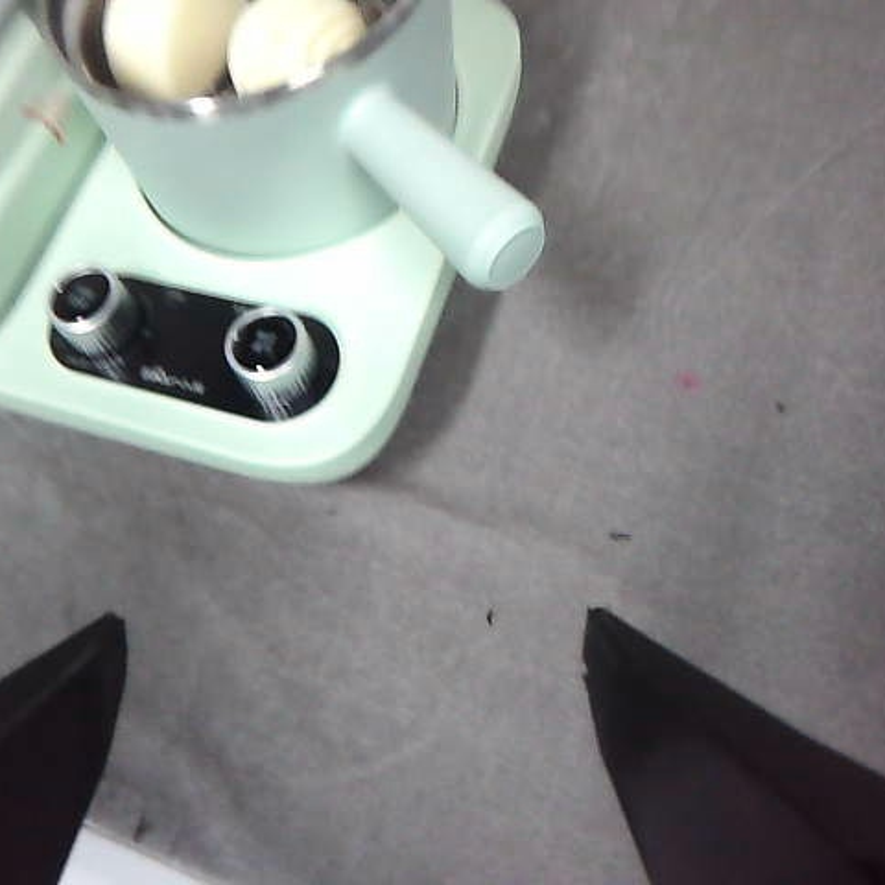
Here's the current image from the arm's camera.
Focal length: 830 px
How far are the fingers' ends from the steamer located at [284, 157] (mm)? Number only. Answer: 227
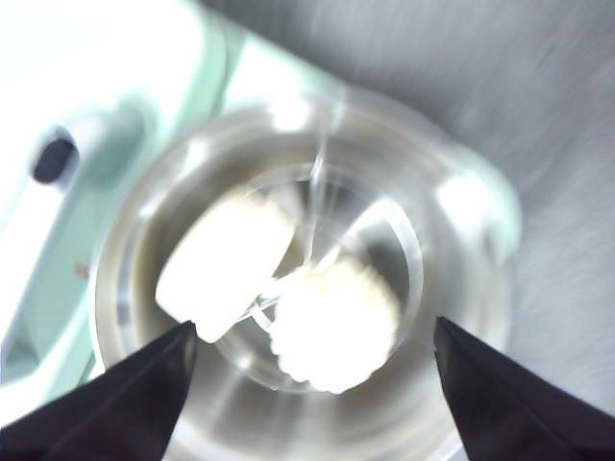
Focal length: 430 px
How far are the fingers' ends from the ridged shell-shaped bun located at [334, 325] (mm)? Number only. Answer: 56
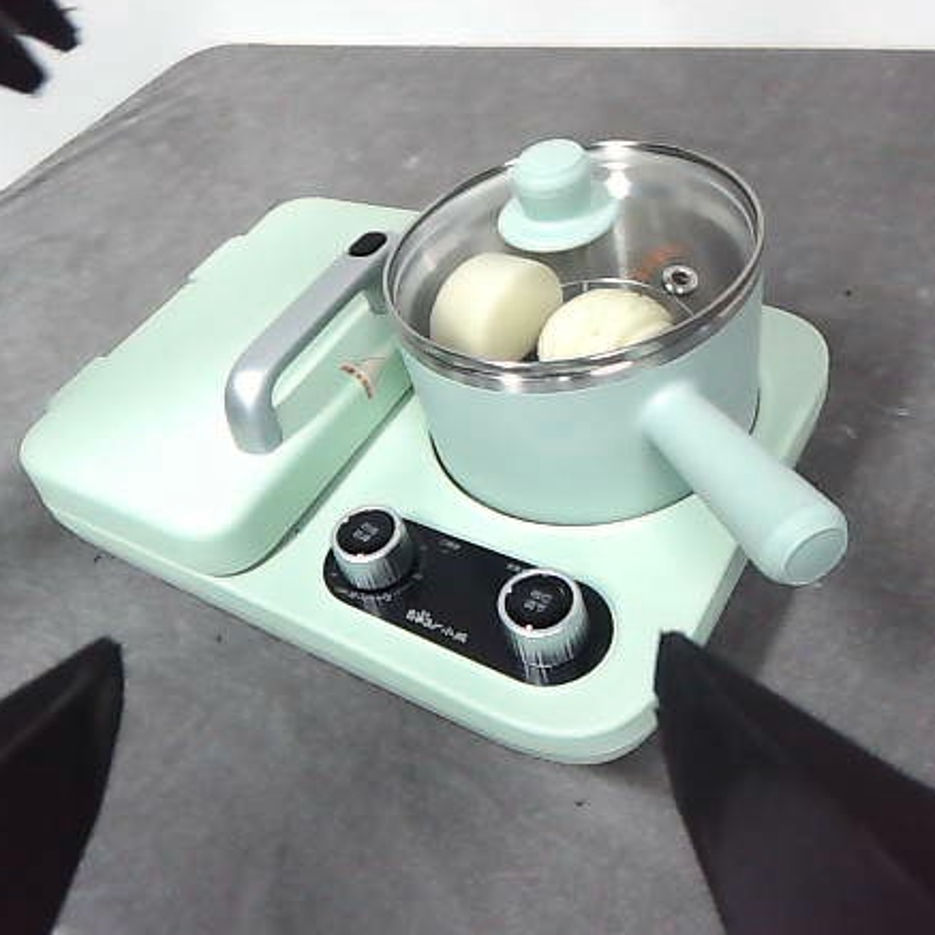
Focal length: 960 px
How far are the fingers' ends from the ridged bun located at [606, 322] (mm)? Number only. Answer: 303
